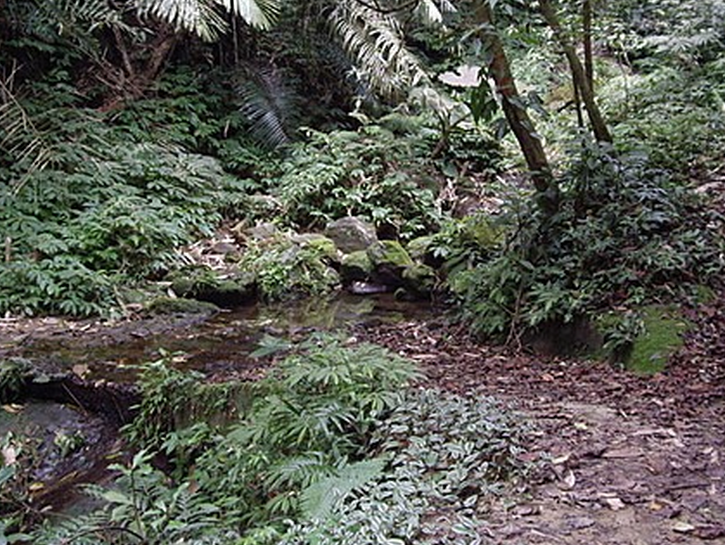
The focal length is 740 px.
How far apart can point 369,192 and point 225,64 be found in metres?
3.51

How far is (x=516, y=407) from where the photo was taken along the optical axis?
382 cm

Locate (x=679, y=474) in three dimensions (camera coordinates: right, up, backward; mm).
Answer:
(1288, -822, -2987)

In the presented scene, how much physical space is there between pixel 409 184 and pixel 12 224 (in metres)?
4.71

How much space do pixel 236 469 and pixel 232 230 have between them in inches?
230

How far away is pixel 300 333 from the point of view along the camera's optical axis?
21.5ft

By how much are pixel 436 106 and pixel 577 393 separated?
687cm

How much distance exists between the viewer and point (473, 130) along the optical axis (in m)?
10.6

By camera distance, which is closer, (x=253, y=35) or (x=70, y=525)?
(x=70, y=525)

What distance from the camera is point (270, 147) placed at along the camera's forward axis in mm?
10736

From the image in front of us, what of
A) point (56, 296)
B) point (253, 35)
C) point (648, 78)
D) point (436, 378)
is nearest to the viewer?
point (436, 378)

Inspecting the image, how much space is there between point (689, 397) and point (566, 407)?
2.20 feet

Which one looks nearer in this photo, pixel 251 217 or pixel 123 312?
pixel 123 312

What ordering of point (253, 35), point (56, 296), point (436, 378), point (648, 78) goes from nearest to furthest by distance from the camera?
point (436, 378)
point (56, 296)
point (648, 78)
point (253, 35)

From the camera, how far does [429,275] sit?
25.5 ft

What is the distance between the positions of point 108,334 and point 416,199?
4.55 meters

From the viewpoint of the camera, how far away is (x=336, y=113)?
1164 cm

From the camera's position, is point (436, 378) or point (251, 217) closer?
point (436, 378)

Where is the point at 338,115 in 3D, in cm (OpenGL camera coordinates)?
(-38, 251, -1169)

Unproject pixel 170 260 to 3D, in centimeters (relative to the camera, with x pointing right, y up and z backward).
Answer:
(-206, 13, -803)

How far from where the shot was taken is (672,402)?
3881 mm

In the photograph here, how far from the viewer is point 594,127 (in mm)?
5801

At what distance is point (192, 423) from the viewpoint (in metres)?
4.69
